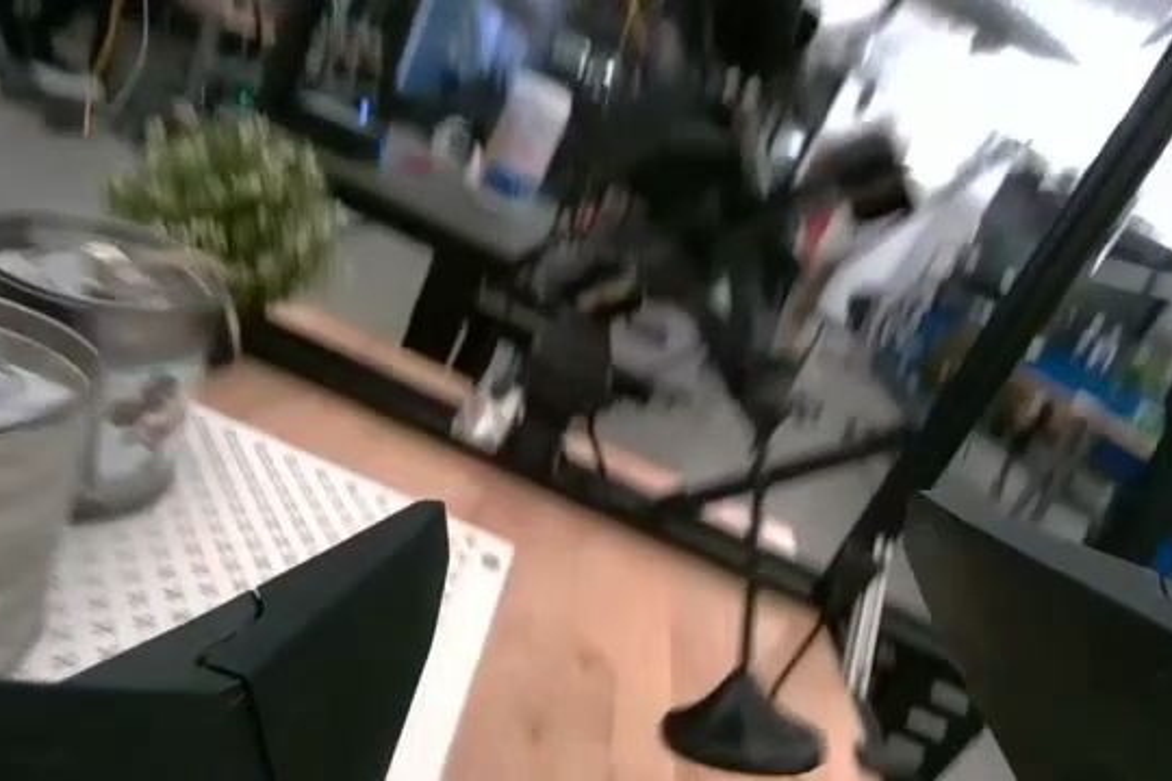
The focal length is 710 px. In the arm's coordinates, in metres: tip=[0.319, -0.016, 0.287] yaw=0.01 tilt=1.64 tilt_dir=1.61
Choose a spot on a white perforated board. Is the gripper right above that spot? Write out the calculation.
White perforated board: pixel (261, 506)
Going straight down, the gripper lands: below the picture
Error right in the picture ≈ -0.111 m
Error up in the picture ≈ 0.183 m
Picture right, in the arm's axes = (cos(yaw), sin(yaw)) = (cos(0.01), sin(0.01)) = (1.000, 0.010)
Picture up, in the arm's axes = (-sin(yaw), cos(yaw)) = (-0.010, 1.000)
Move = error right × picture right + error up × picture up = -0.111 × (1.000, 0.010) + 0.183 × (-0.010, 1.000) = (-0.113, 0.182) m
Goal = tip + move = (0.319, -0.016) + (-0.113, 0.182) = (0.206, 0.166) m
Length of the move = √((-0.113)² + 0.182²) = 0.214 m
Lined up (within 0.02 m)? 0.214 ≥ 0.02, so no
